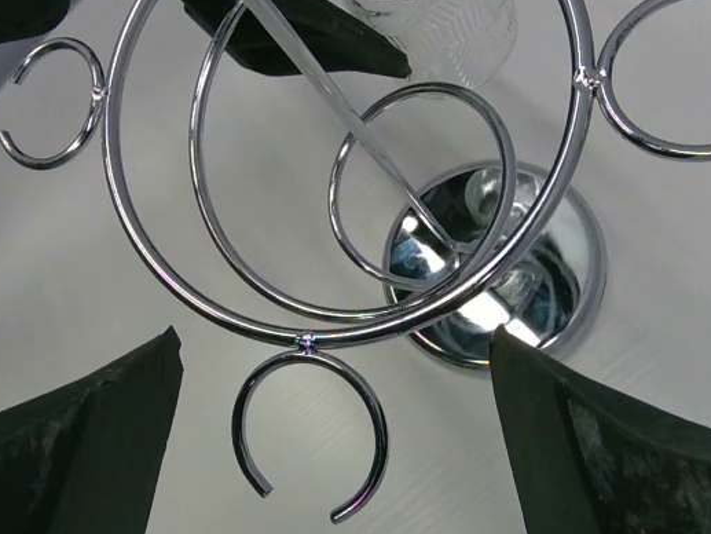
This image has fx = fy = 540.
Operator: How far into the scene is the rack located at <539, 295>, counting from the camera in centimeters? Leave out the unit.
Robot: 33
Operator: Please report the distance between the lens and pixel <585, 245>. (in centimeters) Leave out the unit.
Robot: 33
Operator: Could you estimate how far pixel <589, 191> is from the camera in centimeters? Leave out the unit.
Robot: 35
Operator: Between pixel <645, 380> and pixel <541, 527>, which is nearer the lens?
Robot: pixel <541, 527>
Operator: Compute the depth of pixel <384, 518> in camera coordinates. (in centimeters) Leave out the unit.
Robot: 35
